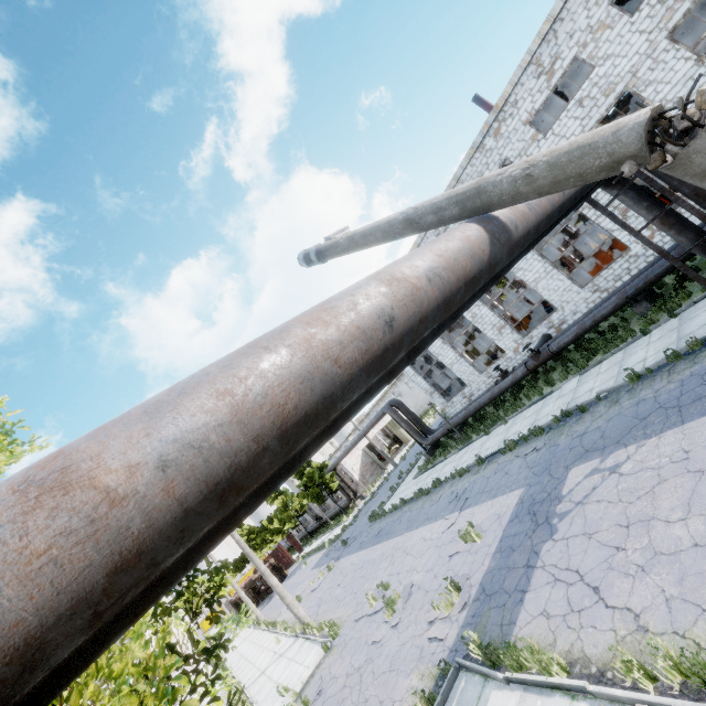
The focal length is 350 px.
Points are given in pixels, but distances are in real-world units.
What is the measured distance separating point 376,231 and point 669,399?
29.9 ft

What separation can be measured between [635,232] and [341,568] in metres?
23.3

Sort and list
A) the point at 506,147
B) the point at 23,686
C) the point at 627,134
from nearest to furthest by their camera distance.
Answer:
the point at 23,686
the point at 627,134
the point at 506,147

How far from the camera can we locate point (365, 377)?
75.8 inches

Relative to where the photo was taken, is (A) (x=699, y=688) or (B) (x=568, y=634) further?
(B) (x=568, y=634)

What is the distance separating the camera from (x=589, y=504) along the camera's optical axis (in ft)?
26.3

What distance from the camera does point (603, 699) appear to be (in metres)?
4.70

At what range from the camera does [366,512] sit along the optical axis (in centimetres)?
3141

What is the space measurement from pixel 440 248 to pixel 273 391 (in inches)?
71.5

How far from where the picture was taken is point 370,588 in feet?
50.8

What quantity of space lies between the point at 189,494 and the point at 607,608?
7397mm

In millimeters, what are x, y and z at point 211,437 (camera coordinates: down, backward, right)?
(315, -1316, -529)

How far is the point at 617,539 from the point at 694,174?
688 centimetres

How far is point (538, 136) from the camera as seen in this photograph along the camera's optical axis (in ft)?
56.6

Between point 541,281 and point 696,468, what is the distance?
15965mm

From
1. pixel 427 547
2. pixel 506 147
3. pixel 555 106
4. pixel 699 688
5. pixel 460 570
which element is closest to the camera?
pixel 699 688

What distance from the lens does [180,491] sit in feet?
3.99

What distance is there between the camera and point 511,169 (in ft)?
9.82

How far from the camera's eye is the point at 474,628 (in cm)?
789

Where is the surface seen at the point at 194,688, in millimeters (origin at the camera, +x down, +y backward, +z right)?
(4486, -4715, -2114)

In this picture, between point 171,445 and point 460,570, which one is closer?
point 171,445

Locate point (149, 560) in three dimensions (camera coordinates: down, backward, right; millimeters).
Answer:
(689, -1169, -674)
